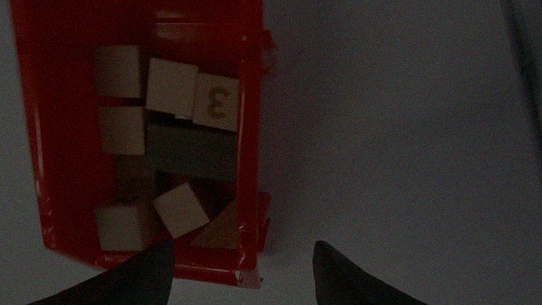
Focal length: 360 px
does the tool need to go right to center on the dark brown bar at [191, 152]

no

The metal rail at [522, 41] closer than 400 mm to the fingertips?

yes

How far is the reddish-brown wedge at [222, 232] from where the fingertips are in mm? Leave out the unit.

89

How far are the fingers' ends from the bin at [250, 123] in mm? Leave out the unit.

56

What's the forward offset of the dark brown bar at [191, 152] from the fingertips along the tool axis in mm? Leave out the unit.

85

